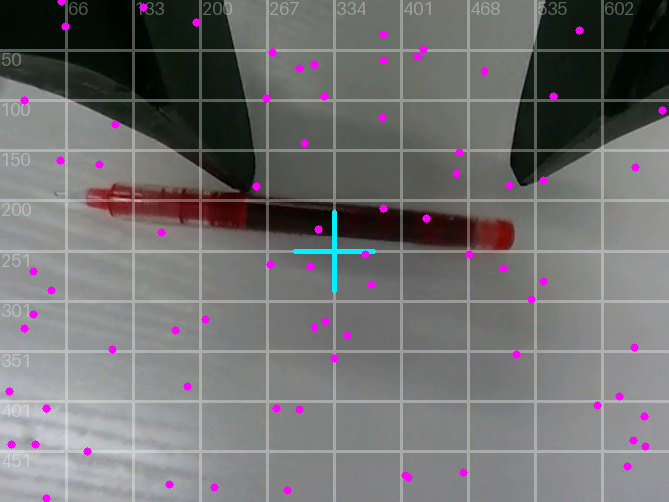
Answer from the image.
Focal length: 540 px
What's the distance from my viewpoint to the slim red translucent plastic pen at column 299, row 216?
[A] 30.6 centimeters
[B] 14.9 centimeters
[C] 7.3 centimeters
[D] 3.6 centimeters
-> B
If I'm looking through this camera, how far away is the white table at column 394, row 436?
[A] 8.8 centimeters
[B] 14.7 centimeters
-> B
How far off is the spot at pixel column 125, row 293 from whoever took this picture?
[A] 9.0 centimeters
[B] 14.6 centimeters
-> B
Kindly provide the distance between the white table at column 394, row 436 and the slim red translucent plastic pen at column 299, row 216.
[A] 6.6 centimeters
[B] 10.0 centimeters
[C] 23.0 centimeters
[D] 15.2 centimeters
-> A
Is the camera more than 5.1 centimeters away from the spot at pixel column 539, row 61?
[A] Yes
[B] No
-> A
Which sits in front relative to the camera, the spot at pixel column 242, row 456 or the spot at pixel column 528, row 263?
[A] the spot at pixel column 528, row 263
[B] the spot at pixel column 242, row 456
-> B
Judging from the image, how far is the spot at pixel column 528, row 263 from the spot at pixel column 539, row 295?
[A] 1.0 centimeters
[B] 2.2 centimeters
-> A
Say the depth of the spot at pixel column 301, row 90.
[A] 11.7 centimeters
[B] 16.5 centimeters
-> B
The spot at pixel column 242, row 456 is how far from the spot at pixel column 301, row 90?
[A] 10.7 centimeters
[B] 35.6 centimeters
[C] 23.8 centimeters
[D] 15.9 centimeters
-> A
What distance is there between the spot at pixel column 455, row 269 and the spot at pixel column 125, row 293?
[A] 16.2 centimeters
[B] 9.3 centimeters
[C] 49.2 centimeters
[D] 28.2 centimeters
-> B
